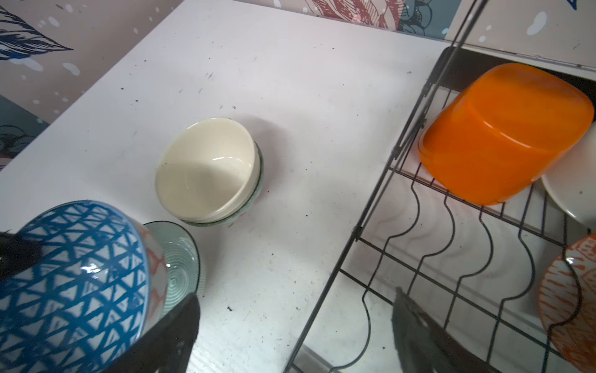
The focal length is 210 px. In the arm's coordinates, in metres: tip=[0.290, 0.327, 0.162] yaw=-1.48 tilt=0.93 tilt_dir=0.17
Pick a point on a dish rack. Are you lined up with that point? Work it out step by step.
Dish rack: at (516, 235)
Where the gripper would land, going straight down: (310, 298)
Offset right in the picture ≈ 0.223 m
Offset up in the picture ≈ 0.054 m
Picture right, in the arm's axes = (cos(yaw), sin(yaw)) = (cos(-1.48), sin(-1.48)) = (0.091, -0.996)
Picture up, in the arm's axes = (-sin(yaw), cos(yaw)) = (0.996, 0.091)
Move = offset right × picture right + offset up × picture up = 0.223 × (0.091, -0.996) + 0.054 × (0.996, 0.091) = (0.074, -0.217) m
Goal = tip + move = (0.290, 0.327) + (0.074, -0.217) = (0.364, 0.110) m
Length of the move = √(0.074² + (-0.217)²) = 0.229 m
Lined up (within 0.02 m)? 0.229 ≥ 0.02, so no
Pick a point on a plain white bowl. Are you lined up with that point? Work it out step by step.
Plain white bowl: at (209, 165)
Where the gripper would land, going straight down: (310, 298)
Offset right in the picture ≈ -0.125 m
Offset up in the picture ≈ 0.147 m
Picture right, in the arm's axes = (cos(yaw), sin(yaw)) = (cos(-1.48), sin(-1.48)) = (0.091, -0.996)
Picture up, in the arm's axes = (-sin(yaw), cos(yaw)) = (0.996, 0.091)
Move = offset right × picture right + offset up × picture up = -0.125 × (0.091, -0.996) + 0.147 × (0.996, 0.091) = (0.135, 0.138) m
Goal = tip + move = (0.290, 0.327) + (0.135, 0.138) = (0.425, 0.465) m
Length of the move = √(0.135² + 0.138²) = 0.193 m
Lined up (within 0.02 m)? 0.193 ≥ 0.02, so no
